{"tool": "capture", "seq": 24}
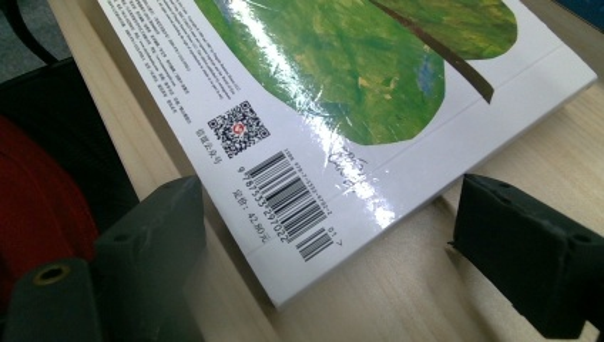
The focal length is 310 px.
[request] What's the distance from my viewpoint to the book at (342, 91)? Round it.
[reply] 11 cm from the camera.
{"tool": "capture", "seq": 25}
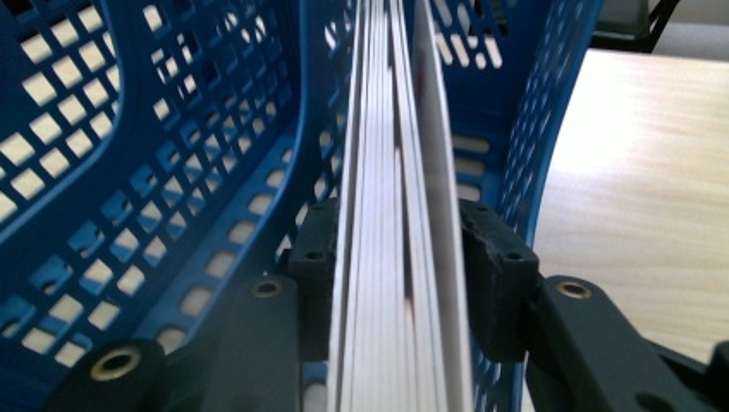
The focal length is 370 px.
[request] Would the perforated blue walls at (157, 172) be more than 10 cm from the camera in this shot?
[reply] Yes.
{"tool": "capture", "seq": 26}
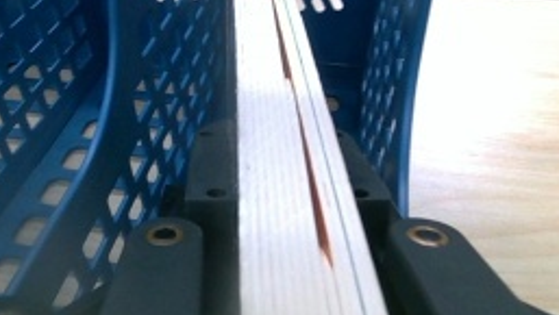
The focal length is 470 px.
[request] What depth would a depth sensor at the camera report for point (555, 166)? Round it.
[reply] Close to 27 cm.
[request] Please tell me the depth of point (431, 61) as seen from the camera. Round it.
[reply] It's about 34 cm away.
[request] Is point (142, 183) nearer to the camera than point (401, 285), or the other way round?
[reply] Going with point (401, 285).
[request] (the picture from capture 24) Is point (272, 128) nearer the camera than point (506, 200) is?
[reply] No.
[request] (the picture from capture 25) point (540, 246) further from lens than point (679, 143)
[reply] No.
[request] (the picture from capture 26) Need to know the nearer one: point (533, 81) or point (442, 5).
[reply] Closer: point (533, 81)
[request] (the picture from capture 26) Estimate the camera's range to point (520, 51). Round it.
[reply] About 35 cm from the camera.
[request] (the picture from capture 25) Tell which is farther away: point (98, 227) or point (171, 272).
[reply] I'd go with point (171, 272).
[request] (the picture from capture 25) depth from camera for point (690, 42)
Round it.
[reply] Point (690, 42) sits about 146 cm away.
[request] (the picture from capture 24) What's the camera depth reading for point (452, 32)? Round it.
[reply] Around 12 cm.
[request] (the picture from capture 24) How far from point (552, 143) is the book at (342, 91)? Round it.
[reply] Looks like 8 cm.
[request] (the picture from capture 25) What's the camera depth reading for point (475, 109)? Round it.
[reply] It's roughly 28 cm from the lens.
